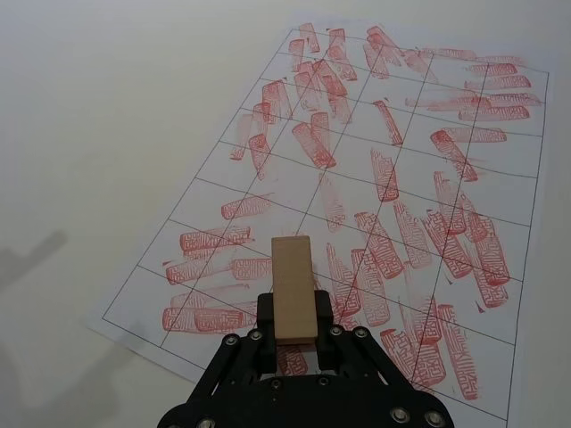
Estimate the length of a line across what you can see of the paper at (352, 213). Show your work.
Physical size ≈ 19.9 cm
Edge pixels: (188, 185), (528, 244)
Size in pixels = √((528 - 188)² + (244 - 185)²) = 345 px
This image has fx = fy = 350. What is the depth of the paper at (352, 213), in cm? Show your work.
Distance = focal length · physical size / size in pixels = 350 · 19.9 / 345 = 20.2 cm
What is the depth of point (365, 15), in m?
0.289
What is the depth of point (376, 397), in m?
0.104
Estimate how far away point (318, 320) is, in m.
0.157
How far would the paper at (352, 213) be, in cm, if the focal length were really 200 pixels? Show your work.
Distance = focal length · physical size / size in pixels = 200 · 19.9 / 345 = 11.5 cm
